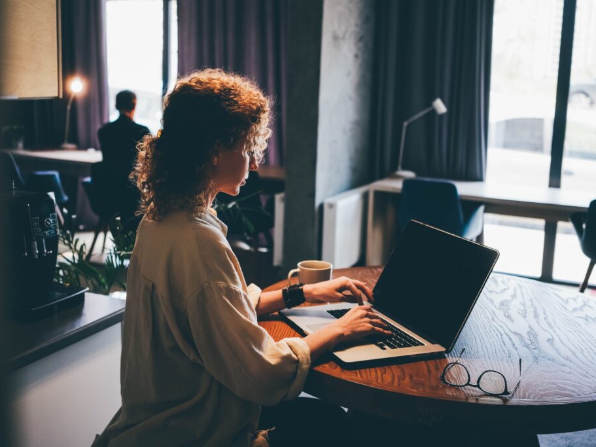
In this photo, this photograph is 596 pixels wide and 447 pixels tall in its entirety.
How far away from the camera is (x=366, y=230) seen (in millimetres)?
4345

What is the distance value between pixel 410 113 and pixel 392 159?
0.37m

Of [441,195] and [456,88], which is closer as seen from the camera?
[441,195]

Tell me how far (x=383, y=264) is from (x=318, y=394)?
3.40 meters

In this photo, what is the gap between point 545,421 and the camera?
1088mm

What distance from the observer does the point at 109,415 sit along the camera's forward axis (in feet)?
5.65

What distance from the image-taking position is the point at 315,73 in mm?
3653

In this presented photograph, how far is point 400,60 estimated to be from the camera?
15.0 ft

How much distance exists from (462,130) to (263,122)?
3.42 m

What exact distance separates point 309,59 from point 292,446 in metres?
2.80

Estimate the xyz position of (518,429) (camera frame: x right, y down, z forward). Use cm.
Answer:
(40, 37, 109)

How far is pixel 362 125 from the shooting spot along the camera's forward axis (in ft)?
14.7

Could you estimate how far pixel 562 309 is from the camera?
5.18 feet

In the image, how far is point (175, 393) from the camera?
116 centimetres

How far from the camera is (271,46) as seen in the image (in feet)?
16.0

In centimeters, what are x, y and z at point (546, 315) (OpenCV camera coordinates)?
(63, 23, 154)

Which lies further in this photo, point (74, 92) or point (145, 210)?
point (74, 92)

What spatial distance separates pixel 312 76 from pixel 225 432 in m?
2.83

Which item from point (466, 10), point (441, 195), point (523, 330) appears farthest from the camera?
point (466, 10)

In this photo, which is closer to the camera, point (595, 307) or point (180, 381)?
point (180, 381)

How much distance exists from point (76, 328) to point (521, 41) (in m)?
3.89

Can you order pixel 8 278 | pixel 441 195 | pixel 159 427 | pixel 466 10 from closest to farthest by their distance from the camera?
pixel 8 278 → pixel 159 427 → pixel 441 195 → pixel 466 10

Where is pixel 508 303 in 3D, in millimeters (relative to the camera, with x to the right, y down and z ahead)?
(565, 215, 1631)
